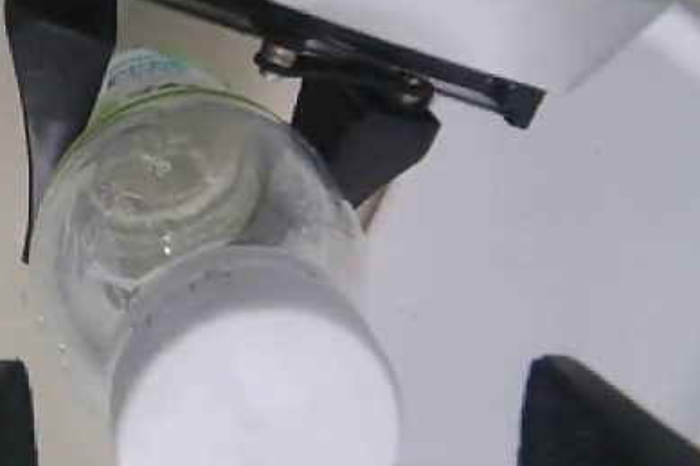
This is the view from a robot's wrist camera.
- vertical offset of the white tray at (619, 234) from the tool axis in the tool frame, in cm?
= down 9.4
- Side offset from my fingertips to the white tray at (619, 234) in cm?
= right 16.2
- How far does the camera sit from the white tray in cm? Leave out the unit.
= 41.0
